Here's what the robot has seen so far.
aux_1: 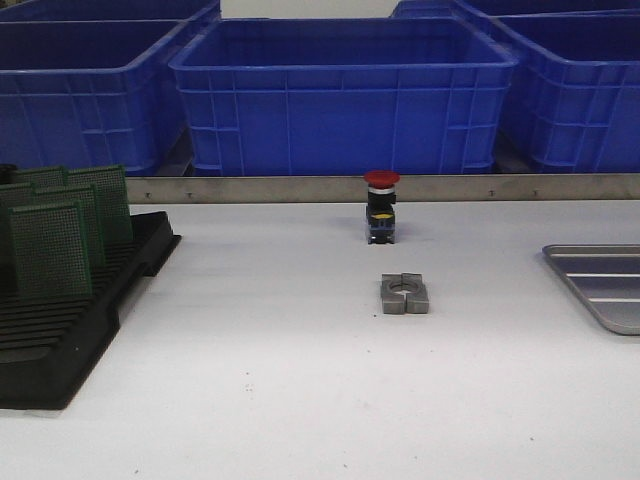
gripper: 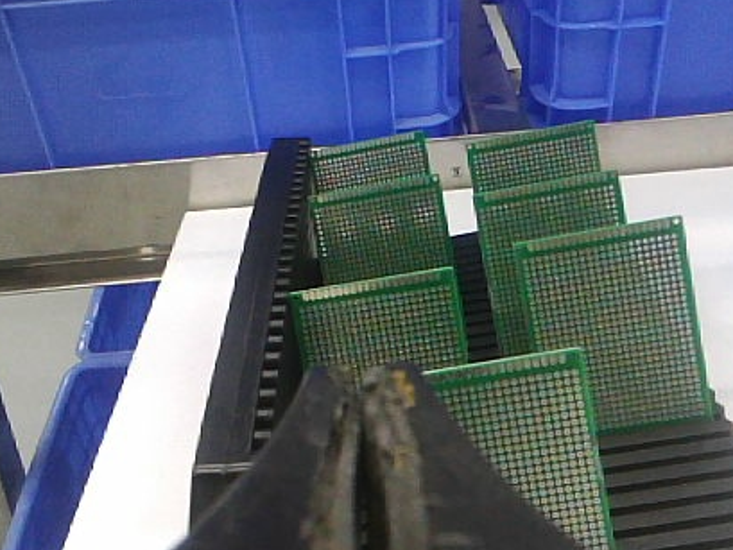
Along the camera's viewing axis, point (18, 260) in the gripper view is 63.7cm out.
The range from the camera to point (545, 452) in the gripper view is 26.7cm.
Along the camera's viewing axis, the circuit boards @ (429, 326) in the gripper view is 31.9cm out.
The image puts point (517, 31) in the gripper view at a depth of 66.5cm.
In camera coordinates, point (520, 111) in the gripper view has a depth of 60.7cm.
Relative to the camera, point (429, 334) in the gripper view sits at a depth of 32.0cm.
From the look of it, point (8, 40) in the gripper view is 53.5cm from the camera.
